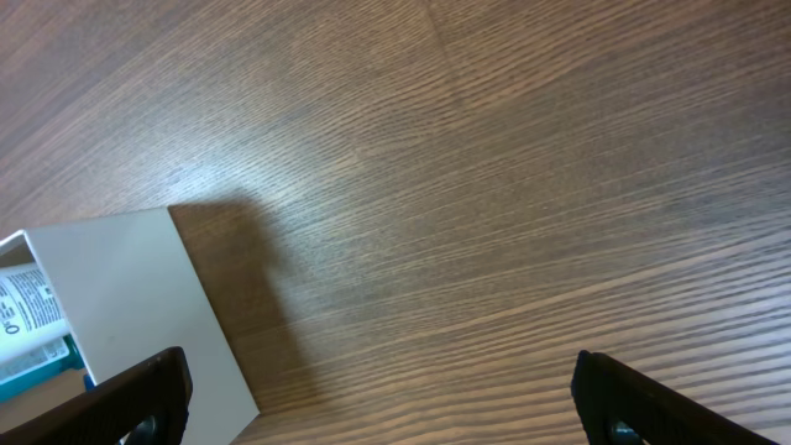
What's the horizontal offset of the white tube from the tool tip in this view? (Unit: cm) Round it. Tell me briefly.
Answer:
22cm left, more or less.
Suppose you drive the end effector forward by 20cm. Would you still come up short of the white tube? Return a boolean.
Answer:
False
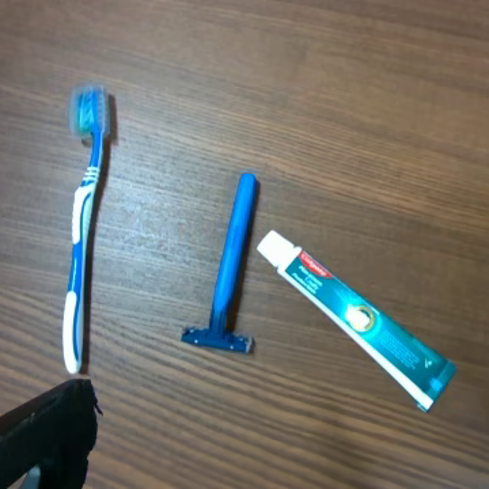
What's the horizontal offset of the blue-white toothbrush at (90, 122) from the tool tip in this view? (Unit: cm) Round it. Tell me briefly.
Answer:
15cm left, more or less.
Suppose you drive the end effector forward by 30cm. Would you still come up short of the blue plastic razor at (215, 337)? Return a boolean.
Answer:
False
